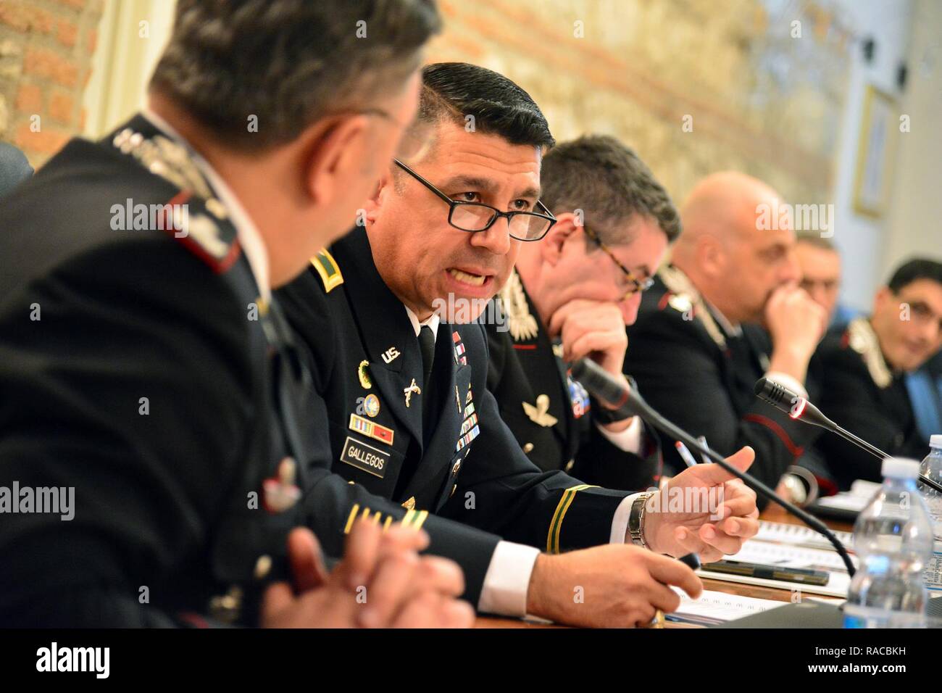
the man with short dark hair @ column 446, row 395 est. width ... 0.47 meters
the plastic water bottle @ column 891, row 554 est. width ... 0.07 meters
the black-framed eyeglasses @ column 490, row 215 tip-to-tip length ... 0.18 meters
